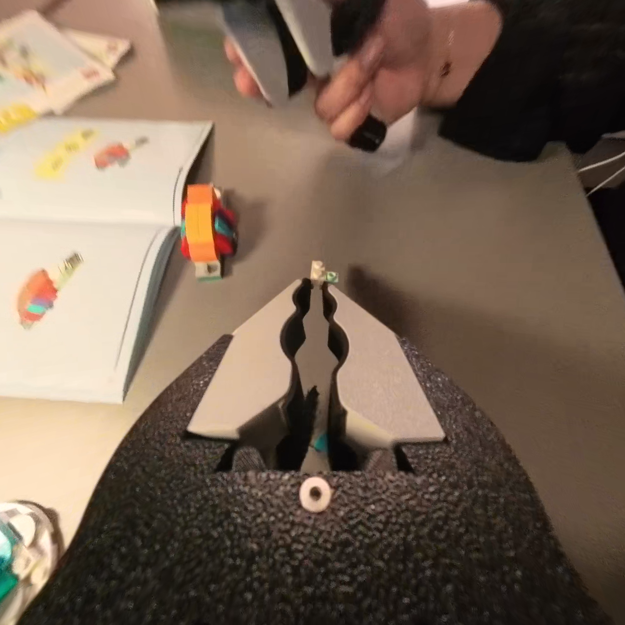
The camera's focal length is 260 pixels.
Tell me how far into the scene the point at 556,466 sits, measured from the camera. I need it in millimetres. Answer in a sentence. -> The camera is 134mm from the point at 556,466.
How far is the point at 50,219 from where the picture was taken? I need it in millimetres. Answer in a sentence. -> Its depth is about 199mm.
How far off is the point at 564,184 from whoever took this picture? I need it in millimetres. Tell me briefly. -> Estimated at 211mm.
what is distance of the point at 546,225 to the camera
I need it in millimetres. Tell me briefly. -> 195mm, roughly.
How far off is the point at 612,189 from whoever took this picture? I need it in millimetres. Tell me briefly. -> 201mm, roughly.
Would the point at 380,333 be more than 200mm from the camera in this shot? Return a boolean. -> false
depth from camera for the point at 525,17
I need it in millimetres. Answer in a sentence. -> I'd estimate 175mm.
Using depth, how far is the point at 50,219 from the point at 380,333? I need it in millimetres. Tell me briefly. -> About 258mm.
